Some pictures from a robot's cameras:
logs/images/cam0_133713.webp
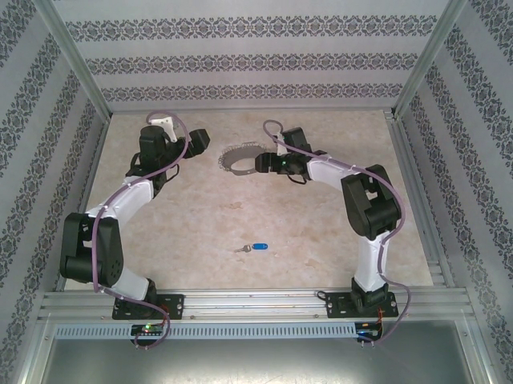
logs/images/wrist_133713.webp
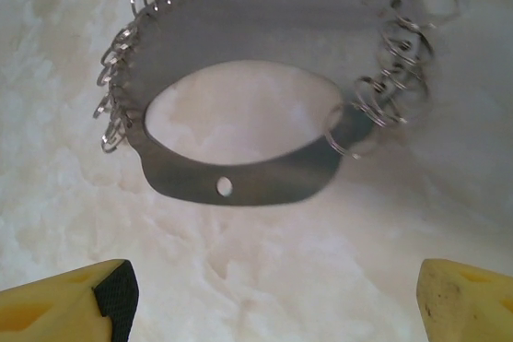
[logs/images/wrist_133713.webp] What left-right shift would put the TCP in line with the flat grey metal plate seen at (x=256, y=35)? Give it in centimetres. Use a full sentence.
For the fingers to line up with the flat grey metal plate seen at (x=256, y=35), the hand should shift 0.9 cm left.
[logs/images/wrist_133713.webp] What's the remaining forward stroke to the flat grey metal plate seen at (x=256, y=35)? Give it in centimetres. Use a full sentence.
The approach depth from the fingertips to the flat grey metal plate seen at (x=256, y=35) is about 11.4 cm.
